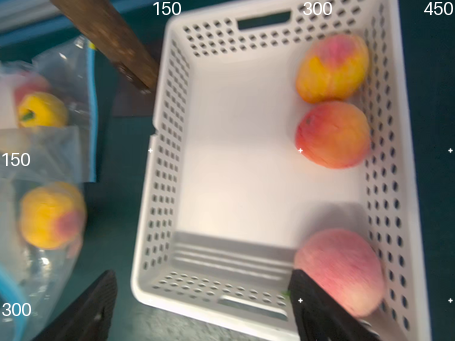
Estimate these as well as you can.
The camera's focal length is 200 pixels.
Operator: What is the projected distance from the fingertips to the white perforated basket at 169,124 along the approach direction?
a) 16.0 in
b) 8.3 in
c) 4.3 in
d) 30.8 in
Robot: b)
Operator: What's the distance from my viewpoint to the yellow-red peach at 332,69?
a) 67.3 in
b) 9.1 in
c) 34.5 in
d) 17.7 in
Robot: b)
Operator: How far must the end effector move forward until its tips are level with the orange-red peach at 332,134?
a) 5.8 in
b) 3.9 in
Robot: a)
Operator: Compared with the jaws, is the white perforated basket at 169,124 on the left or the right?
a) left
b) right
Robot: a)
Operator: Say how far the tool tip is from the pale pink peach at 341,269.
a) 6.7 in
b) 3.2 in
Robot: a)
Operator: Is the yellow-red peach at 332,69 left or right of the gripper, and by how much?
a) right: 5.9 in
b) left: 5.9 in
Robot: a)
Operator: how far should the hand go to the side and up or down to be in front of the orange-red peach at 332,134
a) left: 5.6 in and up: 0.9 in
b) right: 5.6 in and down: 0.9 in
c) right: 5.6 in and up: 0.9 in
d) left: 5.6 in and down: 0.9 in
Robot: c)
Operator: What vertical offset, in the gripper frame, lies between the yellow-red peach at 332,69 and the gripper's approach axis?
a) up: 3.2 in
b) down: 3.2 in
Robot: a)
